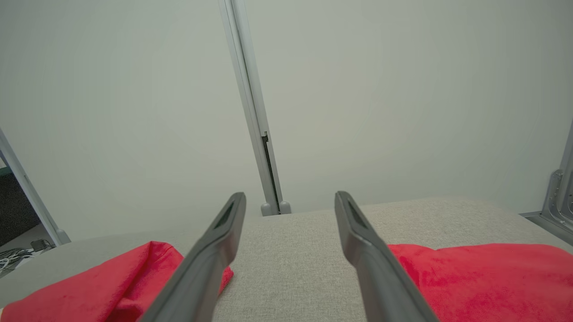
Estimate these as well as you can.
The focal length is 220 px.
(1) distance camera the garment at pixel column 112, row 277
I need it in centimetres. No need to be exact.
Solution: 25 cm
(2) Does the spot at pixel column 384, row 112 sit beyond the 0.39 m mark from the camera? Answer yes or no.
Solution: Yes
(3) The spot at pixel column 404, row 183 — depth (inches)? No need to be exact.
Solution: 29 in
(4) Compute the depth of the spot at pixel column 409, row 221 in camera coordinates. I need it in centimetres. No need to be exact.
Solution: 38 cm
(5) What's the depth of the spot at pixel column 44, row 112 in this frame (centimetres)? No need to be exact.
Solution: 75 cm
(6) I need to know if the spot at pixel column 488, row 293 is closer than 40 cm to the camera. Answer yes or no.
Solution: Yes
